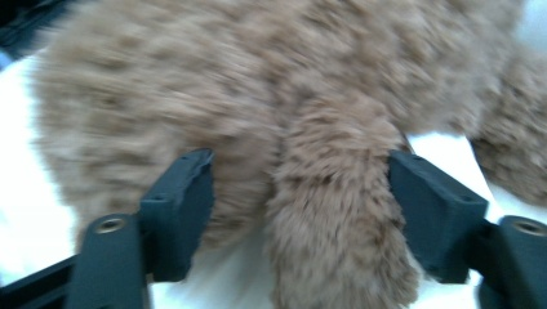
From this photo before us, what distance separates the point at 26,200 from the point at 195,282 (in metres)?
0.161

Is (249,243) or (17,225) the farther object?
(17,225)

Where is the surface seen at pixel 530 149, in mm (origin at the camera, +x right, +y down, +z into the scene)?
(178, -3, 192)

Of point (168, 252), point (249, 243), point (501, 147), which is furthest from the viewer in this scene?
point (501, 147)

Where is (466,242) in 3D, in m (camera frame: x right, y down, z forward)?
(0.050, 0.023, 0.072)

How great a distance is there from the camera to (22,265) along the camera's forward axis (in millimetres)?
191

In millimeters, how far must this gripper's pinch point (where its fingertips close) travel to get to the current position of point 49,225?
204

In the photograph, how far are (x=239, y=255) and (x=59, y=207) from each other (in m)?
0.149

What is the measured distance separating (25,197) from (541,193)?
1.256 ft

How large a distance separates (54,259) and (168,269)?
0.176m

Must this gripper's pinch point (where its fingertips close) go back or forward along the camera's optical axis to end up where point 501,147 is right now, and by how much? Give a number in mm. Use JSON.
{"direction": "forward", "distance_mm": 87}

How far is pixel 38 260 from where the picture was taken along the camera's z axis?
0.633ft

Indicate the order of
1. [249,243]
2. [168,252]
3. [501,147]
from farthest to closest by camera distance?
[501,147], [249,243], [168,252]

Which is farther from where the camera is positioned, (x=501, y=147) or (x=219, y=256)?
(x=501, y=147)

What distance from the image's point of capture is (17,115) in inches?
10.97

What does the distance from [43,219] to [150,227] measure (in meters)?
0.203

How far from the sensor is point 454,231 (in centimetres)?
7.1

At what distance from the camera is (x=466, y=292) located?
141 mm

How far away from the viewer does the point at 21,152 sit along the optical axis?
0.250m

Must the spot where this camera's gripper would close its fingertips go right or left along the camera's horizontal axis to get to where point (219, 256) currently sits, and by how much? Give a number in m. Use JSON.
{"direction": "left", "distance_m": 0.044}

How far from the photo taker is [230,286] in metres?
0.172

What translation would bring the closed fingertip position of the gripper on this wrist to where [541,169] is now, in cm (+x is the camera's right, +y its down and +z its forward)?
(17.3, 0.2, 7.6)

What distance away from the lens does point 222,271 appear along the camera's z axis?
0.582ft

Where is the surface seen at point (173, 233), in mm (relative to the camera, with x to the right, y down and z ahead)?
(-25, 20, 70)

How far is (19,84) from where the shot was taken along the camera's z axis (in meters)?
0.307

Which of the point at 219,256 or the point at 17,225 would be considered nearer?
the point at 219,256
